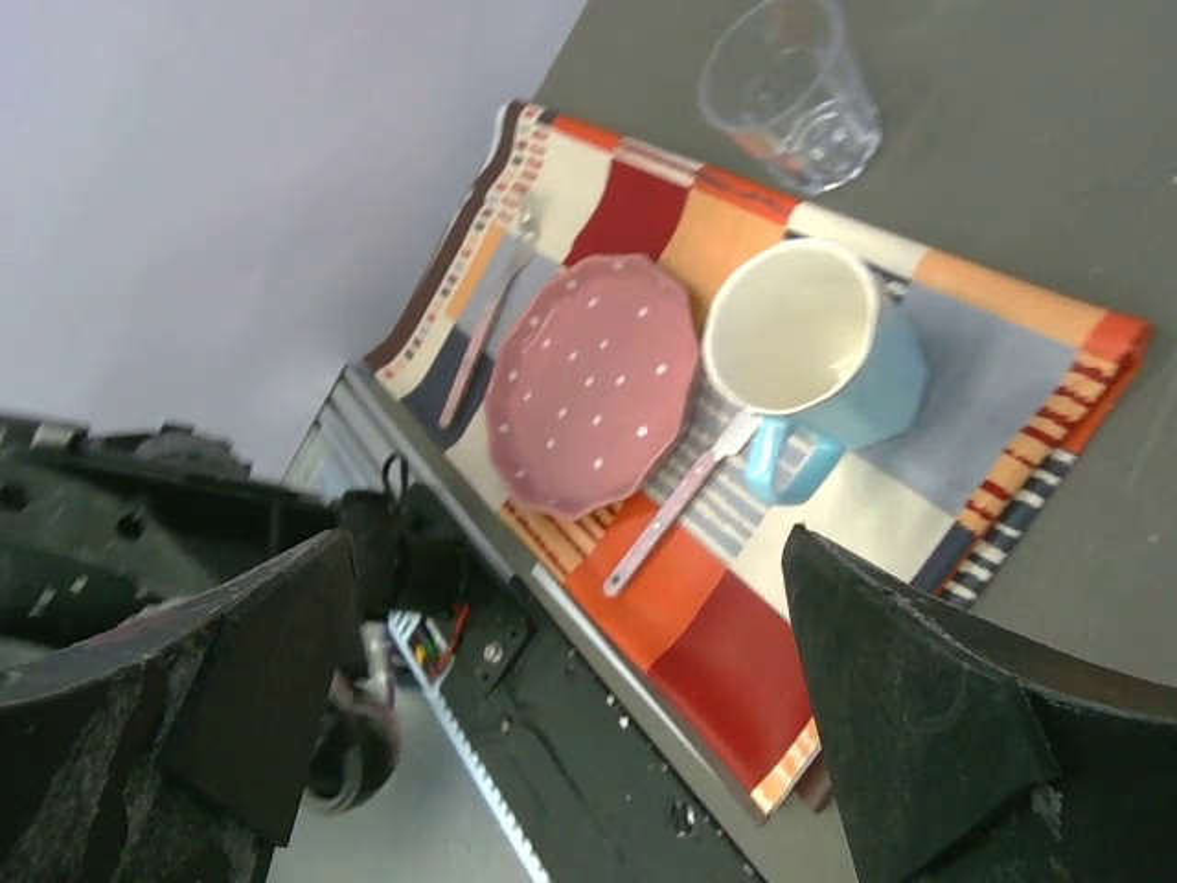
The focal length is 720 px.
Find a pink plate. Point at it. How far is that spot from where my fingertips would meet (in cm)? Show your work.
Where the fingertips would meet: pixel (570, 545), depth ≈ 14.9 cm
Pink plate: pixel (591, 390), depth ≈ 52.6 cm
Ahead = object depth − fingertip depth = 52.6 − 14.9 = 37.7 cm
Right of the fingertips ≈ 0.6 cm
Down from the fingertips ≈ -6.1 cm
Total distance = √(ahead² + right² + down²) = √(37.7² + 0.6² + (-6.1)²) = 38.2 cm
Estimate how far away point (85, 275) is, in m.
0.585
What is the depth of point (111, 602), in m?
0.223
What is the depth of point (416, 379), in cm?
68.3
